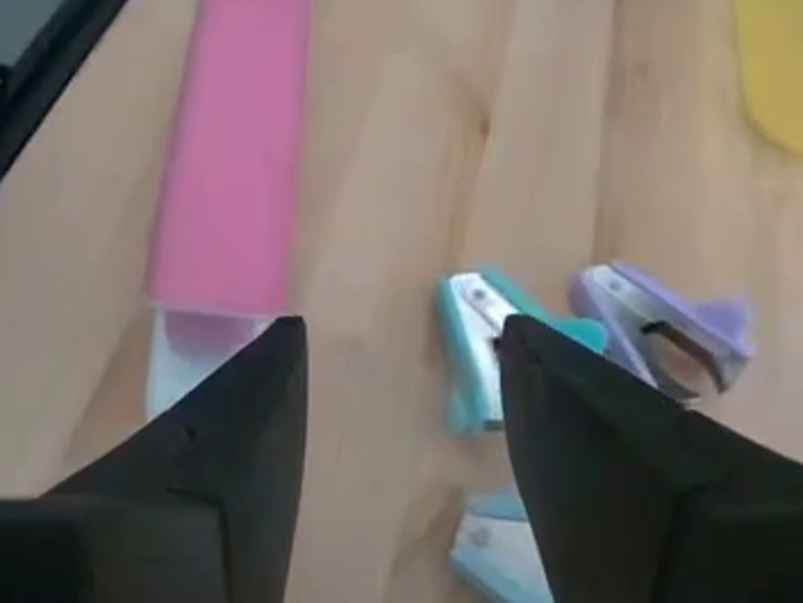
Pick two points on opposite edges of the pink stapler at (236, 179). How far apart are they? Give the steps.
Actual size ≈ 3.0 cm
Edges: (164, 173), (295, 184)
Size in pixels = sqrt((295 - 164)^2 + (184 - 173)^2) = 131 px
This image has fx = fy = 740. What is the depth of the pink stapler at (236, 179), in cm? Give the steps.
Depth = focal length * actual size / size in pixels = 740 * 3.0 / 131 = 16.9 cm
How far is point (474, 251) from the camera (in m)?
0.255
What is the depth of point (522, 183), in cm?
27.6
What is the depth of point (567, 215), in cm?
27.2
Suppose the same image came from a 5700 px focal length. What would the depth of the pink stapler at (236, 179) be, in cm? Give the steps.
Depth = focal length * actual size / size in pixels = 5700 * 3.0 / 131 = 130.5 cm
